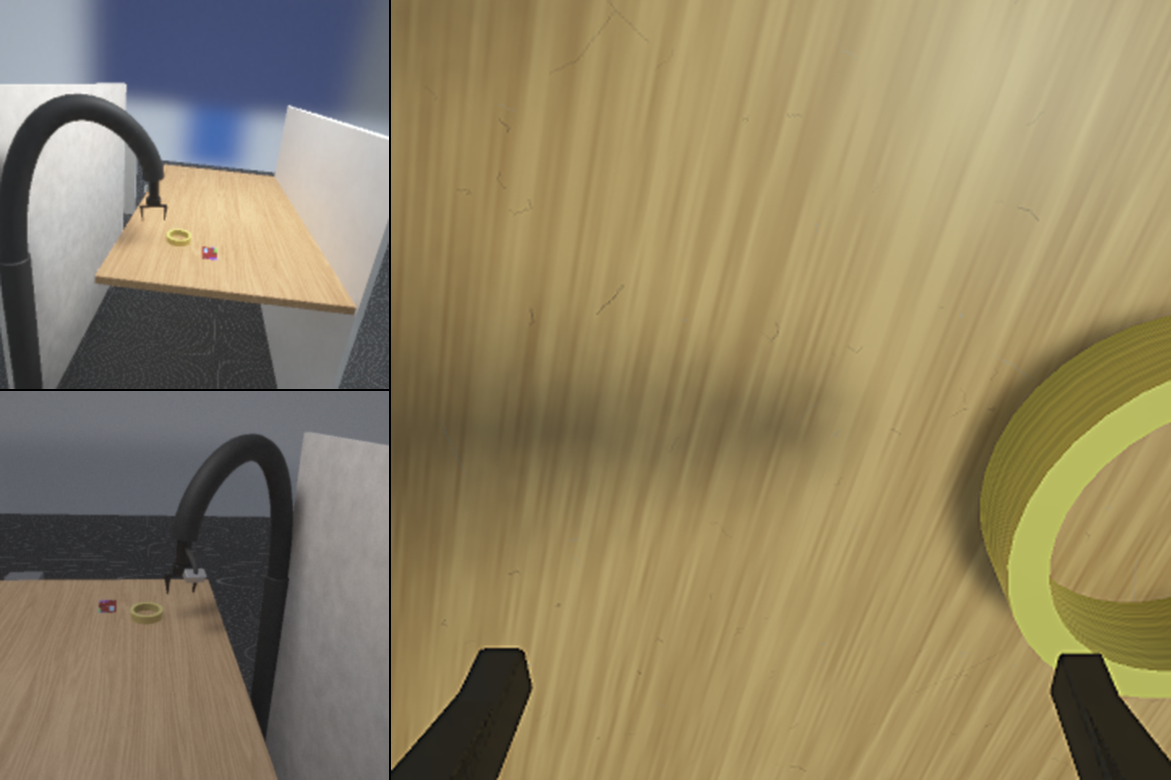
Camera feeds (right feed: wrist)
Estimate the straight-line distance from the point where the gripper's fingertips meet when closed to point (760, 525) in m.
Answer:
0.080

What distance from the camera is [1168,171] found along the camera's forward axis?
149 mm

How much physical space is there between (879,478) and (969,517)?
0.086ft

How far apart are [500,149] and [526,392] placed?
52 millimetres

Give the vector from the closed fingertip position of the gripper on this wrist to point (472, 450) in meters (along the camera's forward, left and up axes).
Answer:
(0.068, 0.071, 0.026)

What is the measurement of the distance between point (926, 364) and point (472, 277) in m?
0.097

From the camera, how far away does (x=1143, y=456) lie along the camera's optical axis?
0.592 feet

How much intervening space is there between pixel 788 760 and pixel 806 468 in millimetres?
104

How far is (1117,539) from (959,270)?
8.8 cm

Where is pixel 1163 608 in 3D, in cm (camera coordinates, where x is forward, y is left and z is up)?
(19.9, -10.4, -5.9)

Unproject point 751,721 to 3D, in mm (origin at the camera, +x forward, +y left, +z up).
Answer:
(219, 8, -96)

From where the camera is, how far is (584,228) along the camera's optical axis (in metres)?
0.152

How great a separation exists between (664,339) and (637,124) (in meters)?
0.044

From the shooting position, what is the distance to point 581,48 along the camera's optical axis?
0.137 meters

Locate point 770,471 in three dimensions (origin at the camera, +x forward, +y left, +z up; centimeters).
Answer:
(18.0, 0.3, -2.0)

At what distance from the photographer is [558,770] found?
22.6 cm

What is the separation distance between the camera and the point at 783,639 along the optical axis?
20.4cm

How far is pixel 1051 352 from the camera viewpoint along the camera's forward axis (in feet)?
0.548

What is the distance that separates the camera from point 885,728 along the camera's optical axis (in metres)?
0.222

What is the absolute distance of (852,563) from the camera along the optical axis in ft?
0.634
